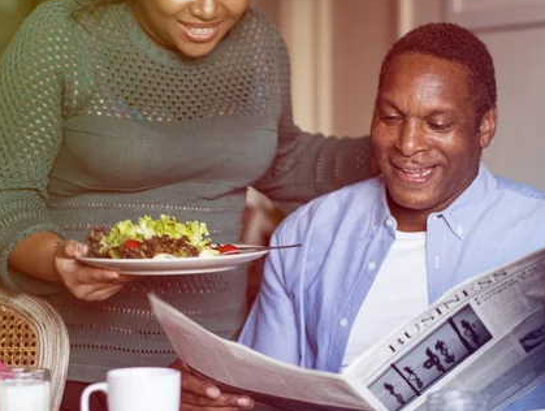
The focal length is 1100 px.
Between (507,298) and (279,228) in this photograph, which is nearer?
(507,298)

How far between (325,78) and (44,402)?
7.46 ft

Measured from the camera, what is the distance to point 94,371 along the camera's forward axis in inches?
84.6

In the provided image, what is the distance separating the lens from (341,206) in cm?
211

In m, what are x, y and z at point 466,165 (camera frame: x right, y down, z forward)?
(0.34, -0.07, 1.92)

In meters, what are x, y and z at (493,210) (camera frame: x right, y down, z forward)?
(0.39, 0.01, 1.94)

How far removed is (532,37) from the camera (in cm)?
295

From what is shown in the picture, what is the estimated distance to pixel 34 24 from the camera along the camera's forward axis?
2035 mm

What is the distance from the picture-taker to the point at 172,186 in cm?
218

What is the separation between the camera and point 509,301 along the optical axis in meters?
1.53

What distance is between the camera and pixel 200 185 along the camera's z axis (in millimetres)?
2202

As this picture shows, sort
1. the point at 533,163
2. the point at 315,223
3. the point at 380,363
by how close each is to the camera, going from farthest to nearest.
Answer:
the point at 533,163, the point at 315,223, the point at 380,363

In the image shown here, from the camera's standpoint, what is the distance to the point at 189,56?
2.18 m

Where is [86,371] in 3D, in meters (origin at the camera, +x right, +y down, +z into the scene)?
(-0.36, 0.32, 2.15)

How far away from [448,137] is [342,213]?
299 mm

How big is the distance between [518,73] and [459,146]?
1.17 metres

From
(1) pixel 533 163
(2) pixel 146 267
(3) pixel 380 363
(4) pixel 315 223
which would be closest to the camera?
(3) pixel 380 363

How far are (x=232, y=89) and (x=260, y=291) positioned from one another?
17.7 inches

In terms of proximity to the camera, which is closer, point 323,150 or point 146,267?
point 146,267

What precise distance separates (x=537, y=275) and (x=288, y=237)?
669 millimetres

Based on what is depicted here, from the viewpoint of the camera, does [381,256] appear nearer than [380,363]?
No

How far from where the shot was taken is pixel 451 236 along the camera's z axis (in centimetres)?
192

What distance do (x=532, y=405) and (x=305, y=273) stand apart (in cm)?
51
